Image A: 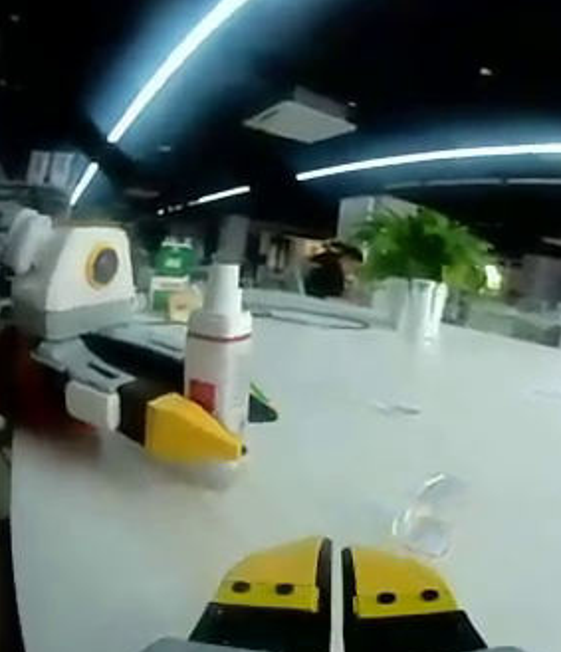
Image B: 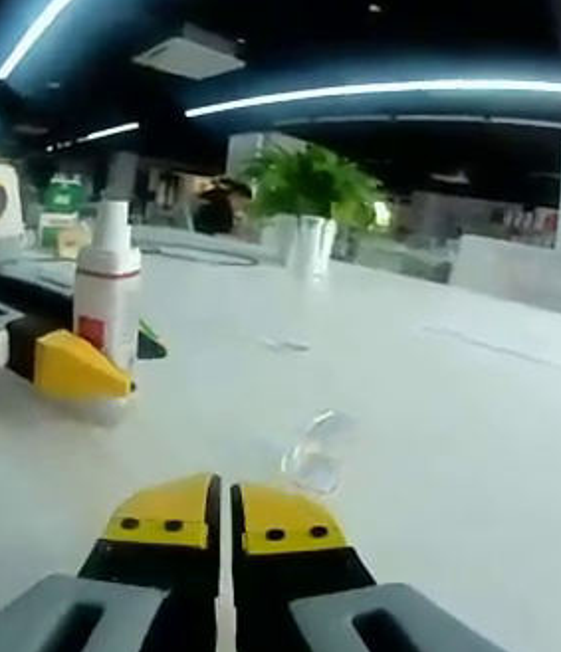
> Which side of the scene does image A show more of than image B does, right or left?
Left.
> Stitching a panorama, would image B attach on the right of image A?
Yes.
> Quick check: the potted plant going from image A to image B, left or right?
Left.
